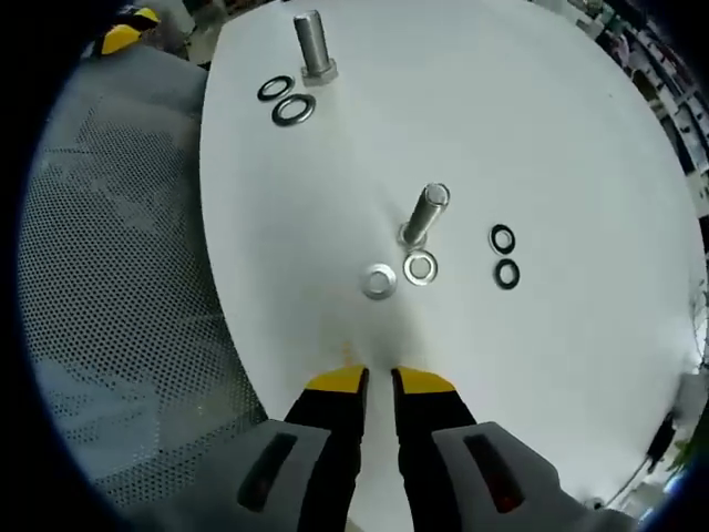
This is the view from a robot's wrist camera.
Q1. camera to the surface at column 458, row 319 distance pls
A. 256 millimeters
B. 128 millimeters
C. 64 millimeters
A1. B. 128 millimeters

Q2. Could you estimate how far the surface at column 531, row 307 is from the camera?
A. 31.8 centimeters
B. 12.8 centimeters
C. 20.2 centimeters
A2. B. 12.8 centimeters

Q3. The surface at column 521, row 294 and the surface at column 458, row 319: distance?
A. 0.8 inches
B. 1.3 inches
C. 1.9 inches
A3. C. 1.9 inches

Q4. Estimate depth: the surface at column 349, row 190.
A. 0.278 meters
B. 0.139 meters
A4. B. 0.139 meters

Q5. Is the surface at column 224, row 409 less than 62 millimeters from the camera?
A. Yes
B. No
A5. B. No

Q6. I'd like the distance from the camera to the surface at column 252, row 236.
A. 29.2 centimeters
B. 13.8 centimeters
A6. B. 13.8 centimeters

